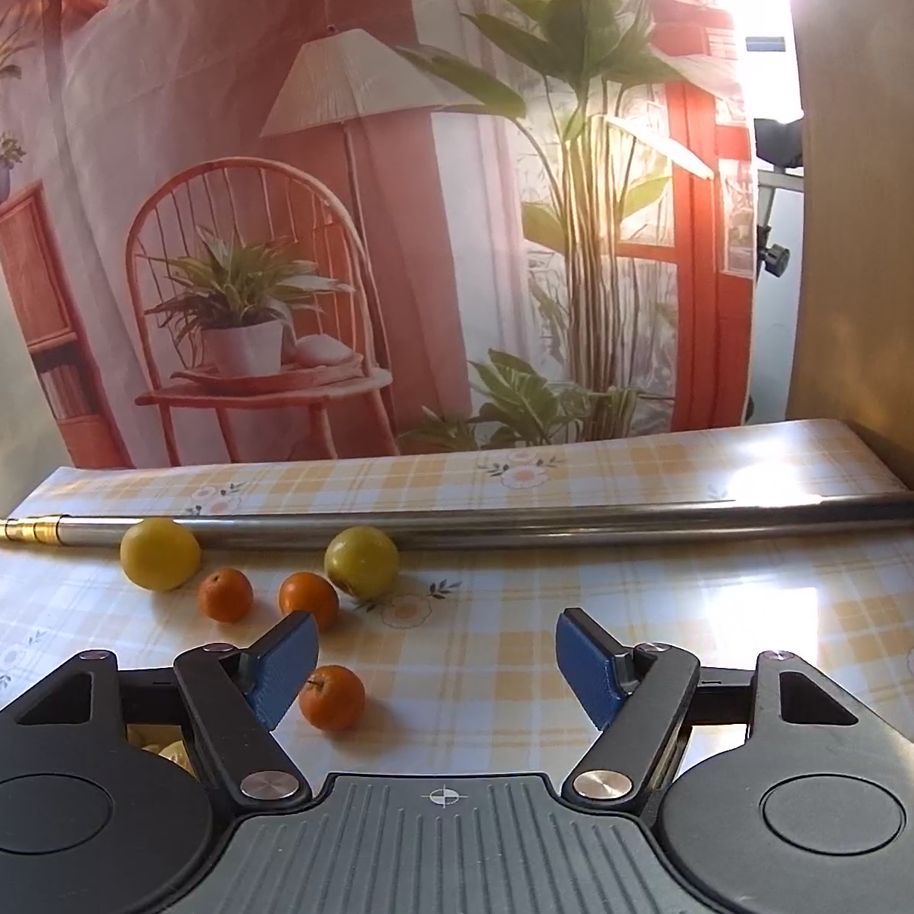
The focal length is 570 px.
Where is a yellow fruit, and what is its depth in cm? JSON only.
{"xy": [158, 553], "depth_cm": 37.0}
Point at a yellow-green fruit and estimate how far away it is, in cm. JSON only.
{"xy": [360, 560], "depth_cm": 34.0}
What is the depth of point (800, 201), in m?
0.649
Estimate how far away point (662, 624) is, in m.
0.304
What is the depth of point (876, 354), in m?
0.417
